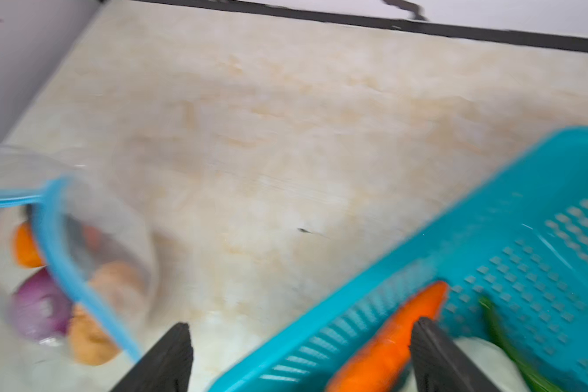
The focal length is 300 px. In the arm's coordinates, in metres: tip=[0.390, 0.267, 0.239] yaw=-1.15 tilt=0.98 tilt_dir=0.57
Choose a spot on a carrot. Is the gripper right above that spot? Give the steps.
Carrot: pixel (384, 354)
Going straight down, the gripper lands at: (342, 335)
Gap right in the image ≈ 0.032 m
Gap up in the image ≈ -0.014 m
Image right, in the arm's axes = (cos(yaw), sin(yaw)) = (cos(-1.15), sin(-1.15)) = (0.408, -0.913)
Image up, in the arm's axes = (-sin(yaw), cos(yaw)) = (0.913, 0.408)
Move = gap right * image right + gap up * image up = 0.032 * (0.408, -0.913) + (-0.014) * (0.913, 0.408) = (0.000, -0.035) m
Target = tip + move = (0.390, 0.267) + (0.000, -0.035) = (0.390, 0.232) m
Distance to move = sqrt(0.000^2 + (-0.035)^2) = 0.035 m
Lined up (within 0.02 m)? 0.035 >= 0.02, so no
